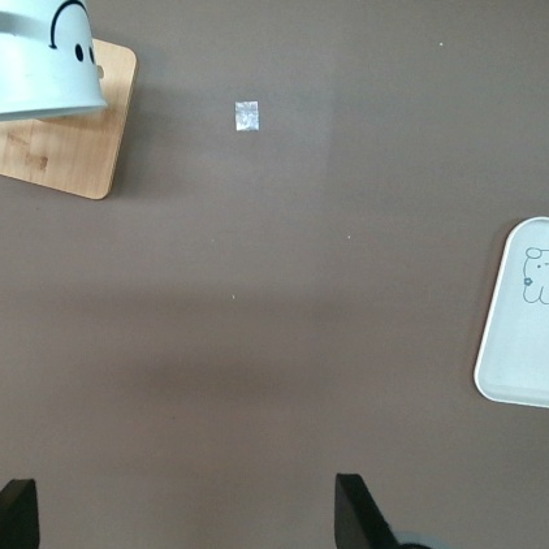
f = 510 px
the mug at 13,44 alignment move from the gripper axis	9.8 cm left, 18.4 cm up.
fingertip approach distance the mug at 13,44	11.2 cm.
